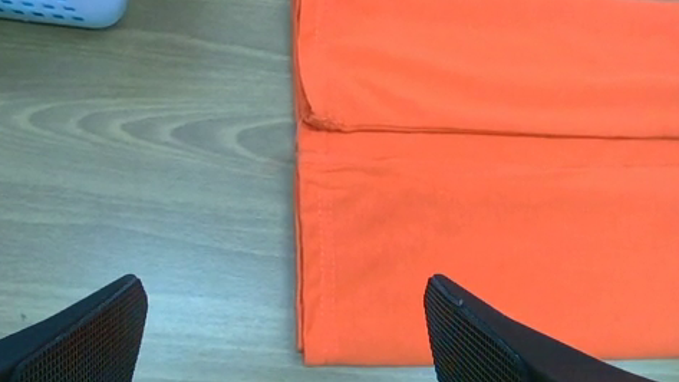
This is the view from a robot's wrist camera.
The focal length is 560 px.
To slide the orange cloth at <546, 148> away from the centre of the photo, which side of it should you push on, right or left?
=> left
If I pad the canvas so the orange cloth at <546, 148> ends up centred, which side needs the extra padding, right or left?
=> right
